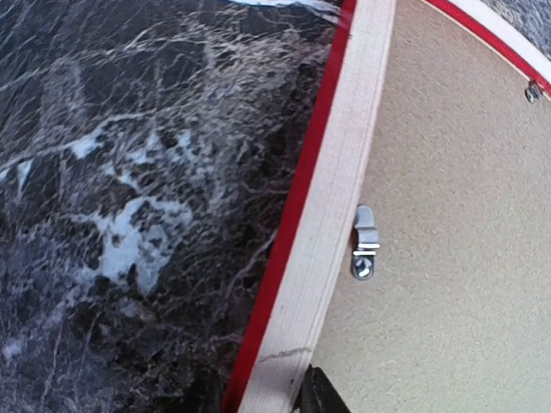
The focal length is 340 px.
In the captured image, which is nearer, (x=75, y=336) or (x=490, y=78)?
(x=75, y=336)

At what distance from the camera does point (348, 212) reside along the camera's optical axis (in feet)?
0.30

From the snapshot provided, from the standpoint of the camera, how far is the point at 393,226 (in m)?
0.11

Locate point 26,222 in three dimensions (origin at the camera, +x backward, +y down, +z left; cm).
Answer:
(-8.8, 0.5, 7.8)

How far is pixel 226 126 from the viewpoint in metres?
0.11

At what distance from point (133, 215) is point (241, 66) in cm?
6.1

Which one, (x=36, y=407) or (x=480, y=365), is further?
(x=480, y=365)

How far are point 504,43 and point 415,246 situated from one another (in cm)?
11.2

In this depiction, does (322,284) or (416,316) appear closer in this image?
(322,284)

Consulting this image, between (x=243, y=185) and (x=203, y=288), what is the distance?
0.113 feet

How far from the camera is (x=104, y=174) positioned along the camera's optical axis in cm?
9.6

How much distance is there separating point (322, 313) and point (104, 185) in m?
0.07

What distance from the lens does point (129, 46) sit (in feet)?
0.33

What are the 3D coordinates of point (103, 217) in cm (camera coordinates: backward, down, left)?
(-9.5, 0.3, 5.2)

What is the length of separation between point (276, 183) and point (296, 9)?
0.07 meters

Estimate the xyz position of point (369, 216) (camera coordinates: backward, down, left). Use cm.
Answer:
(-10.5, 0.3, -2.9)

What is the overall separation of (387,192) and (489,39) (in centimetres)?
10.0

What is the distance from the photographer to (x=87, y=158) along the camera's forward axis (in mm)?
95

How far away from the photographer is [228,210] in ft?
0.34

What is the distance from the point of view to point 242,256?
105 mm

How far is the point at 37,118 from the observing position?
0.09 m
